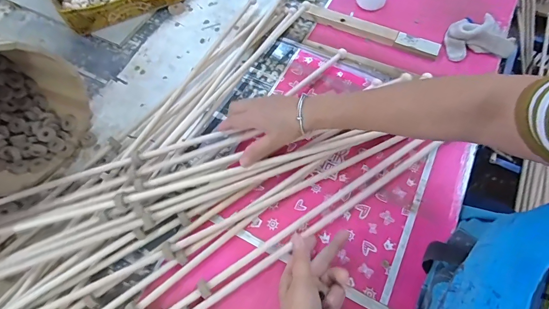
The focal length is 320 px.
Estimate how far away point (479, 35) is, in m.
0.588
